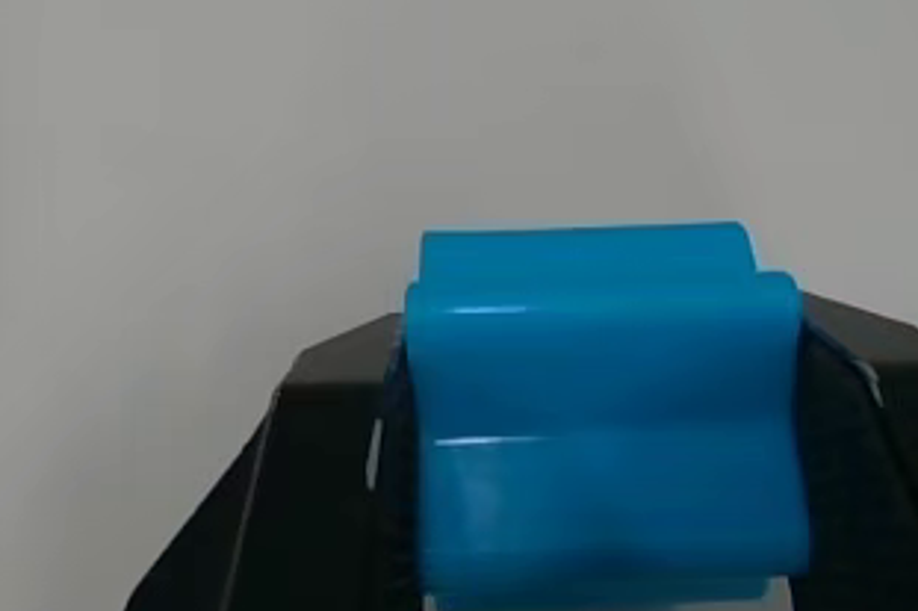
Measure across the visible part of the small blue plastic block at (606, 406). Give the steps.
Actual span ~ 2.8 cm
Edge pixels: (600, 230), (614, 607)
Span in the image = sqrt((614 - 600)**2 + (607 - 230)**2) = 377 px
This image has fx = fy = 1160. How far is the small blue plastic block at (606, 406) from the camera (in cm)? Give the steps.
Distance from the camera = focal length * actual span / span in the image = 1160 * 2.8 / 377 = 8.6 cm
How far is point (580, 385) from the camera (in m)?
0.087
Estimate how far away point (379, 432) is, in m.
0.073
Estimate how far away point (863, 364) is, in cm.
7.4
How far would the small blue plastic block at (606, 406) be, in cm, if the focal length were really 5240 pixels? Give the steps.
Distance from the camera = focal length * actual span / span in the image = 5240 * 2.8 / 377 = 38.9 cm
